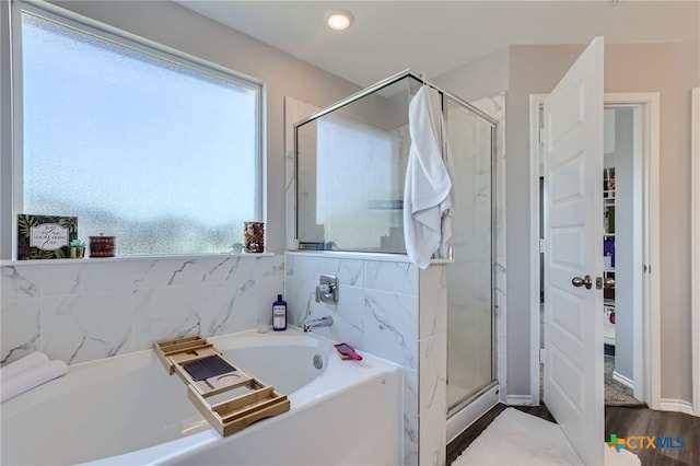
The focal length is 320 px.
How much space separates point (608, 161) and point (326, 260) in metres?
4.02

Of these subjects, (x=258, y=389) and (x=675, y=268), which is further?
(x=675, y=268)

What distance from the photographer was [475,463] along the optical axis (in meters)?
1.58

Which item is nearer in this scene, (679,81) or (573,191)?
(573,191)

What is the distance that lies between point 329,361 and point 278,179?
4.09ft

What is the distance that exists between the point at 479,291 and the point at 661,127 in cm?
157

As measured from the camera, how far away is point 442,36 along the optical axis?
213cm

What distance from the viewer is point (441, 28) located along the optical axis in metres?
2.05

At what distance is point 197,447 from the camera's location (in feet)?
2.97

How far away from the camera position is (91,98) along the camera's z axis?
1594 mm

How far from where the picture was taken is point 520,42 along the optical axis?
217cm

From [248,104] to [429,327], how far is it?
1.79 m

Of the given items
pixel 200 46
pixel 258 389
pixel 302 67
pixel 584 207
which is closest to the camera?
pixel 258 389

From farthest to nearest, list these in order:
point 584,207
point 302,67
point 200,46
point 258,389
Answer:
point 302,67
point 200,46
point 584,207
point 258,389

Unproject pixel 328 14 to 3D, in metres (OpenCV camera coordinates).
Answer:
(-0.12, -1.28, 1.89)

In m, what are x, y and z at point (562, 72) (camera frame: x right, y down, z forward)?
(1.43, -1.08, 2.17)

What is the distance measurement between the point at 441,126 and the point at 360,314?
1013 mm

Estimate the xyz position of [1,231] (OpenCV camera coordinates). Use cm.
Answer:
(-145, -1, 134)

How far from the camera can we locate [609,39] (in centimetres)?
211

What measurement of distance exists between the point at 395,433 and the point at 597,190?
1429 millimetres

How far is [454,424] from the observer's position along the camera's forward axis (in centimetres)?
181

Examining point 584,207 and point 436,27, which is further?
point 436,27

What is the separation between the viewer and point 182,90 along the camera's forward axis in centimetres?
189
